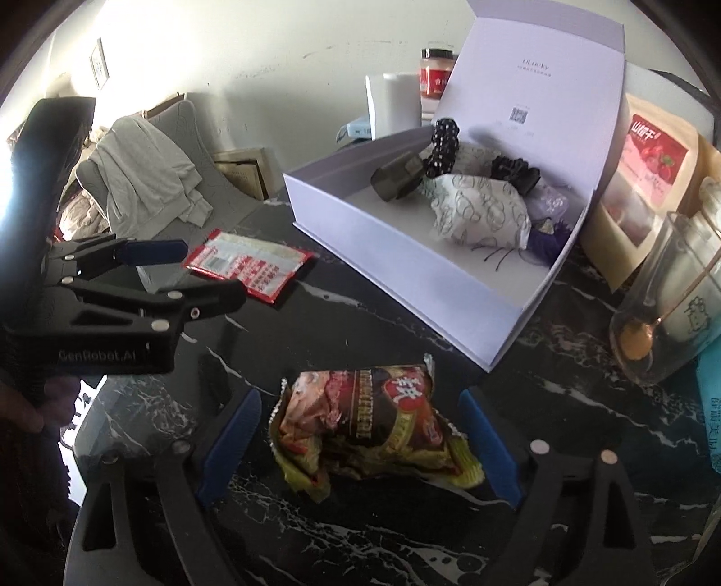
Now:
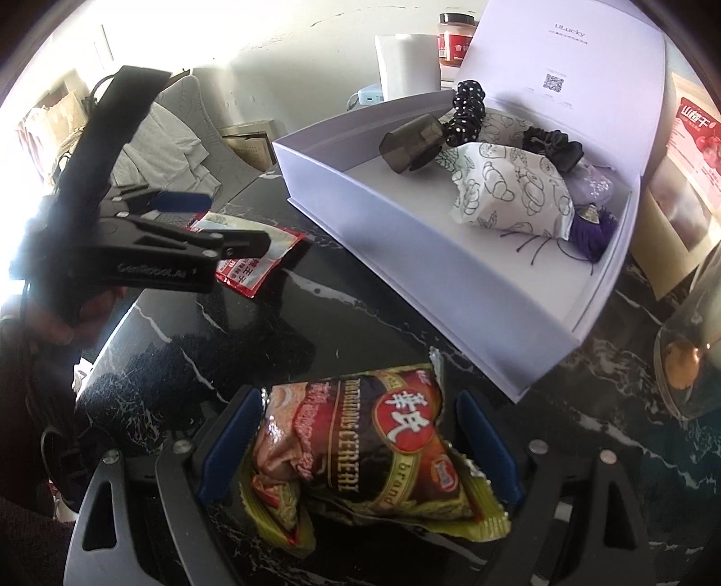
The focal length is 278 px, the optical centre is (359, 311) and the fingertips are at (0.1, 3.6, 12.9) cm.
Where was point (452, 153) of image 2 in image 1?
[431, 184]
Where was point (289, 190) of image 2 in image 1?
[295, 215]
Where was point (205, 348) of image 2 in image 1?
[231, 346]
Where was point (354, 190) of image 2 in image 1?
[352, 215]
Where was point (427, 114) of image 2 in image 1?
[410, 151]
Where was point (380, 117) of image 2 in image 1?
[372, 153]
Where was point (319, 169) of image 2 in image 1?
[322, 197]
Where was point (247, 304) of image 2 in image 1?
[267, 309]
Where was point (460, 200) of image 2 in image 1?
[437, 222]
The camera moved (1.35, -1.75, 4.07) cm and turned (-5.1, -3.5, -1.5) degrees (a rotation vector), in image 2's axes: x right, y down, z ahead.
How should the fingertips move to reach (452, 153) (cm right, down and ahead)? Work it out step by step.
In image 1: (431, 184)
Lens distortion: too large to triangulate
Depth by eye ≈ 18.3 cm
Right of the camera ≈ 7.3 cm
Down from the camera ≈ -12.3 cm
From the fingertips = (right, down, depth) - fingertips = (7.3, -12.3, 18.3) - (0.1, 3.6, 12.9) = (7.2, -15.9, 5.4) cm
Between the fingers? no
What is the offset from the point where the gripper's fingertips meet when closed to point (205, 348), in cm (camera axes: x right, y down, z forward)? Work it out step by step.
In image 1: (231, 346)
Lens distortion: too large to triangulate
Depth by eye ≈ 15.4 cm
Right of the camera ≈ -9.7 cm
Down from the camera ≈ 2.3 cm
From the fingertips = (right, down, depth) - fingertips = (-9.7, 2.3, 15.4) - (0.1, 3.6, 12.9) = (-9.8, -1.3, 2.5) cm
Between the fingers? no
